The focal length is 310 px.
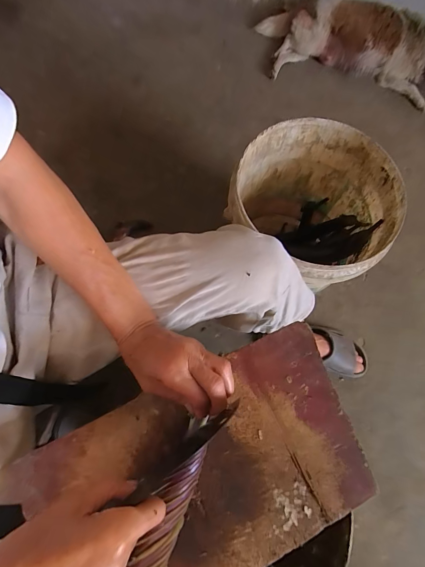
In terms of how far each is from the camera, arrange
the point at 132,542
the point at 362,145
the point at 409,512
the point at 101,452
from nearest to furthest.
the point at 132,542 → the point at 101,452 → the point at 362,145 → the point at 409,512

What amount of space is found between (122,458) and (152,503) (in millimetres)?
111

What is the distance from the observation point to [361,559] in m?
0.614

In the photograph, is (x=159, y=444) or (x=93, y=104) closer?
(x=159, y=444)

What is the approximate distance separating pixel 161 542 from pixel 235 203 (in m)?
0.441

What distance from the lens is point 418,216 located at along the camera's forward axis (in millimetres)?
856

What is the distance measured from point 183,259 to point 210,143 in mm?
699

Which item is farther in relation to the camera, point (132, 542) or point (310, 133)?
point (310, 133)

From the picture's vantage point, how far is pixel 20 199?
0.281 metres

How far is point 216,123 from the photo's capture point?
929mm

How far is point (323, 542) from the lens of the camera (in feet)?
1.249

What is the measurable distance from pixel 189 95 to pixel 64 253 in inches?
33.29

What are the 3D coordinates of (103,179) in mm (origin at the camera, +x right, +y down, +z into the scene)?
(-375, -363, 1086)

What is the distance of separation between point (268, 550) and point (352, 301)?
23.14 inches

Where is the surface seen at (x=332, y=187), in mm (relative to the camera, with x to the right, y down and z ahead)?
(261, -208, 650)

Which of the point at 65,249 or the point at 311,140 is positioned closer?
the point at 65,249

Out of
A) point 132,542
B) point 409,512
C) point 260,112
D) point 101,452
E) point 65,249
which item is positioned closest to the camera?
point 132,542

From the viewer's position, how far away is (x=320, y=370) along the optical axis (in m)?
0.373

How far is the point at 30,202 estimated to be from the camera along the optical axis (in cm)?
28.4

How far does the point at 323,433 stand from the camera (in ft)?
1.156

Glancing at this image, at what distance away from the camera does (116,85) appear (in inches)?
37.21

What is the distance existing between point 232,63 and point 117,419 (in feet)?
3.496

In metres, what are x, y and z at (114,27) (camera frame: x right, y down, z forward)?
(-0.301, -0.789, 0.960)
